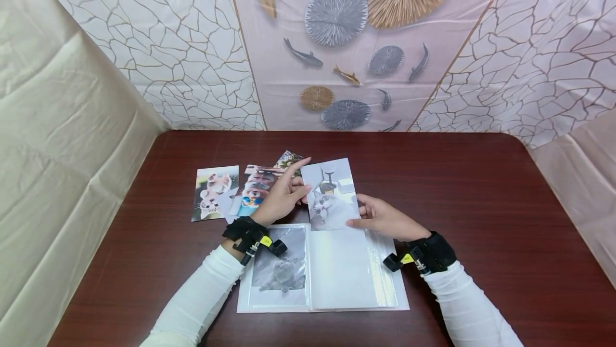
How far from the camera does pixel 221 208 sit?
1.738ft

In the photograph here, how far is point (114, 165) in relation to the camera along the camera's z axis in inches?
20.42

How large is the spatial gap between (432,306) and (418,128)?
0.457 metres

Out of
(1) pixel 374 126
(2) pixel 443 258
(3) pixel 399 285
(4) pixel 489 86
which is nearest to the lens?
(2) pixel 443 258

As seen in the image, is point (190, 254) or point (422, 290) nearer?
point (422, 290)

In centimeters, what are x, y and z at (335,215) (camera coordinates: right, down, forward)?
(6.5, 9.3, 46.3)

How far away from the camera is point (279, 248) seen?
1.394 feet

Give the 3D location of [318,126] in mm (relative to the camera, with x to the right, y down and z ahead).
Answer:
(44, -141, 637)

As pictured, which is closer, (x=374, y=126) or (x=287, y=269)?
(x=287, y=269)

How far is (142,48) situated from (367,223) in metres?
0.546

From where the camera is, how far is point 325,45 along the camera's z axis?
41.7cm

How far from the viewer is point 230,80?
0.499 m

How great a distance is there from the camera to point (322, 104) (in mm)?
557

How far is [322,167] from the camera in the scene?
480 millimetres

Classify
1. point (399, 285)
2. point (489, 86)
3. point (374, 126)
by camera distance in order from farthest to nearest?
1. point (374, 126)
2. point (489, 86)
3. point (399, 285)

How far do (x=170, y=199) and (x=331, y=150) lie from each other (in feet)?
1.378

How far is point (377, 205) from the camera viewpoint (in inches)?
16.50

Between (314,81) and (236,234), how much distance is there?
37.3 cm

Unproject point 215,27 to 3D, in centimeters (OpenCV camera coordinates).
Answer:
(-15.0, -27.8, 40.0)

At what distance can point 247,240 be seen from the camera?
1.354ft

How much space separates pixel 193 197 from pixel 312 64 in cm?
41.8

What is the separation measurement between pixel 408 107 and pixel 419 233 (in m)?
0.334
